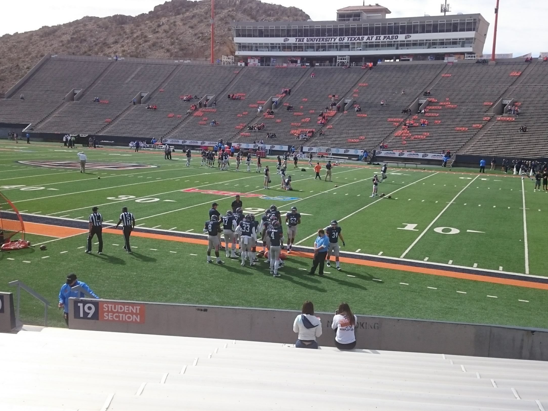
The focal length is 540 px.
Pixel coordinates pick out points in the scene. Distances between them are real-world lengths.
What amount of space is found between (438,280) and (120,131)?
178ft

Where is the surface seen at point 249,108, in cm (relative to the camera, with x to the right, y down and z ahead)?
(-290, -1162, 6450)

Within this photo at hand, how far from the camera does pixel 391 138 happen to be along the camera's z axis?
175 ft

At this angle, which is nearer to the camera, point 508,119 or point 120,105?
point 508,119

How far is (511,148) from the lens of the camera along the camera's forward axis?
47.3 metres

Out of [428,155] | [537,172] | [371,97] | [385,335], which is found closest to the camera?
[385,335]

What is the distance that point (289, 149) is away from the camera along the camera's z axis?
54.2m

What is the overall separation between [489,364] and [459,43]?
6809 centimetres

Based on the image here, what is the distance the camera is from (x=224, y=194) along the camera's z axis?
2625cm

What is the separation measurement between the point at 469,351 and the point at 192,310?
14.6 feet

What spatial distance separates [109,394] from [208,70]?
74168 mm

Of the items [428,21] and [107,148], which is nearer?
[107,148]

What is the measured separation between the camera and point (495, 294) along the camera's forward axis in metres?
12.5

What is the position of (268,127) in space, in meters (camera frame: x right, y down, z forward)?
(-0.60, -8.58, 59.49)

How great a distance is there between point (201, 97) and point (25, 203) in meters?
48.9

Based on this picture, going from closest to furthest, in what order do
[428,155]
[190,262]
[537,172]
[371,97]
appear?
1. [190,262]
2. [537,172]
3. [428,155]
4. [371,97]

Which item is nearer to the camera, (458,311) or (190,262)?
(458,311)

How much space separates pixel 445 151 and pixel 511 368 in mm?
44650

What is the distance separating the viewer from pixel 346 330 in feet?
25.2

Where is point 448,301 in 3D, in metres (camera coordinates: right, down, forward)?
(3.89, 2.14, 11.89)

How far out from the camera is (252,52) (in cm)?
7932

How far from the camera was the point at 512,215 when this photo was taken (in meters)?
23.1

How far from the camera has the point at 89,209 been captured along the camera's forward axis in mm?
21083
